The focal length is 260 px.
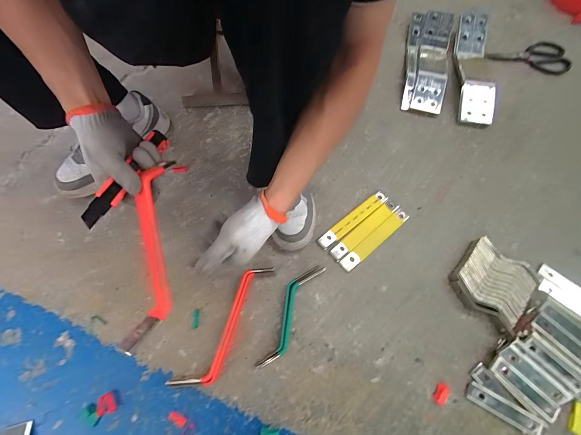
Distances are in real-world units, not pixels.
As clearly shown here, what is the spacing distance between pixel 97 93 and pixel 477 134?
2.498 ft

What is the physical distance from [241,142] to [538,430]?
780 mm

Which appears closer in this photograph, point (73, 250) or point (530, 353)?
point (530, 353)

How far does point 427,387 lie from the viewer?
1.493 feet

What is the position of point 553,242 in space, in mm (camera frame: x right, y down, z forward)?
(661, 62, 649)

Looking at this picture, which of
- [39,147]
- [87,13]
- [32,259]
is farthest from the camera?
[39,147]

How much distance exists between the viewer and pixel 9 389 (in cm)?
45.8

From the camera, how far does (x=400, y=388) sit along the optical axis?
0.457 metres

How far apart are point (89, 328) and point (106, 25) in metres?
0.504

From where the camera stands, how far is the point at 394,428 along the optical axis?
1.432 ft

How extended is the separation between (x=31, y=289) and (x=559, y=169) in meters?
1.141

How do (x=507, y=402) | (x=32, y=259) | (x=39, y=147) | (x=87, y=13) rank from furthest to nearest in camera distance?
(x=39, y=147) → (x=32, y=259) → (x=507, y=402) → (x=87, y=13)

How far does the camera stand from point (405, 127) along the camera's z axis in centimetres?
64.3

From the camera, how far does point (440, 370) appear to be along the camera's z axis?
464 millimetres

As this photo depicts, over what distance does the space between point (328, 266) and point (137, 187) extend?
0.366m

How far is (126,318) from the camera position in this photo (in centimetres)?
49.7

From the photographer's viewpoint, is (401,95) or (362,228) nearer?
(362,228)

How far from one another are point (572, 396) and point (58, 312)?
0.919 m

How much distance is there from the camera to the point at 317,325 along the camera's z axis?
0.493 metres

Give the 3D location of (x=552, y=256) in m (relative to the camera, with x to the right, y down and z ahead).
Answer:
(0.680, 0.100, 0.669)

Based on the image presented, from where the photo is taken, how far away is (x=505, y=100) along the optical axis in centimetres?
69.9

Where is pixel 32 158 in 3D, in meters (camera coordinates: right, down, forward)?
(-0.623, -0.143, 0.625)

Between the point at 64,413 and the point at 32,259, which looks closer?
the point at 64,413
